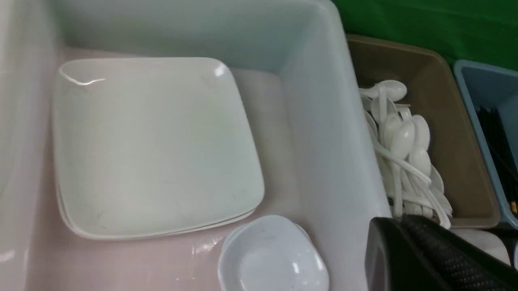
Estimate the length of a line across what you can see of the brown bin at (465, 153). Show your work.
Real size: about 33.3 cm
Edges: (380, 39), (499, 220)
Apparent size = sqrt((499 - 380)^2 + (220 - 39)^2) = 217 px
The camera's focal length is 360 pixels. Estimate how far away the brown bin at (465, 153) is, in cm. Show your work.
Distance = focal length * real size / apparent size = 360 * 33.3 / 217 = 55.2 cm
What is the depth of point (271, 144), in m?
0.553
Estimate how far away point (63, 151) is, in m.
0.424
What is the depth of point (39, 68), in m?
0.417
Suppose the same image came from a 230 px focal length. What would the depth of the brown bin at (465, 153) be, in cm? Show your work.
Distance = focal length * real size / apparent size = 230 * 33.3 / 217 = 35.3 cm
